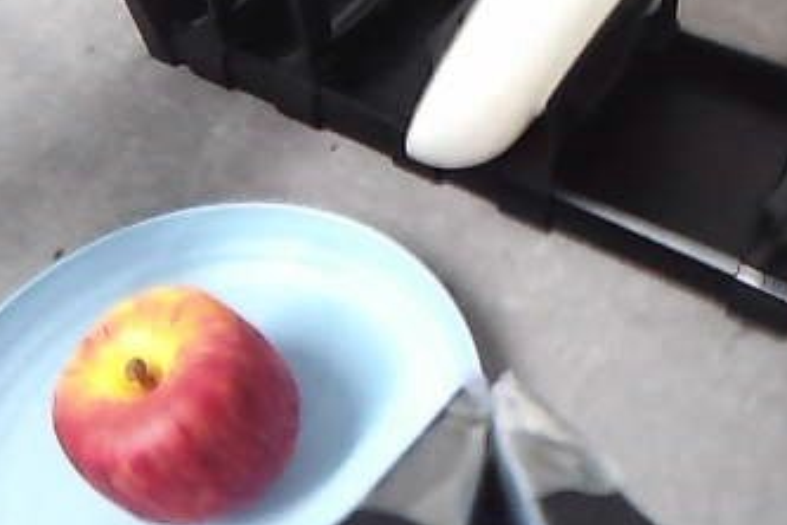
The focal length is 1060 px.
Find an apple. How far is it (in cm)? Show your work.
Location: (176, 403)
Edge pixels: (95, 328), (261, 494)
Span in pixels = sqrt((261 - 95)^2 + (494 - 328)^2) = 235 px
Actual span ≈ 7.4 cm
Depth = focal length * actual span / span in pixels = 1060 * 7.4 / 235 = 33.4 cm
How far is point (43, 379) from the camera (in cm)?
40.0
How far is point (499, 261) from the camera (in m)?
0.42
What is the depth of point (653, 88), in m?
0.46
